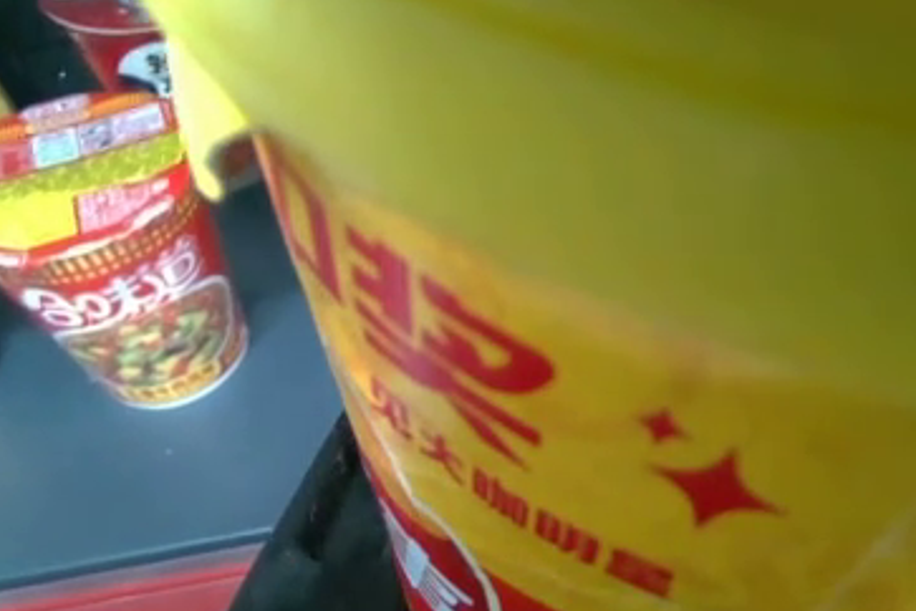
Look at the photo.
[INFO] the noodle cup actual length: 121 millimetres
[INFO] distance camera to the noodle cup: 268 millimetres
